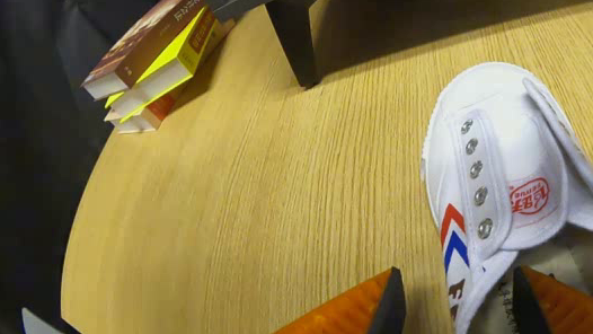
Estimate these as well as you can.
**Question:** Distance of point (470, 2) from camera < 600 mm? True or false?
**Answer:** True.

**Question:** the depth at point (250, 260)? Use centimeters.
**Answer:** 25.4 cm.

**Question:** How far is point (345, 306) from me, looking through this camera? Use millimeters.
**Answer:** 127 mm.

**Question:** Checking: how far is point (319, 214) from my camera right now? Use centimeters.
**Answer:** 24.2 cm.

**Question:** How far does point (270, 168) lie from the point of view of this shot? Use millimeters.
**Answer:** 297 mm.

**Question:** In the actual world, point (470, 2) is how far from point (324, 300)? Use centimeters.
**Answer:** 31.9 cm.

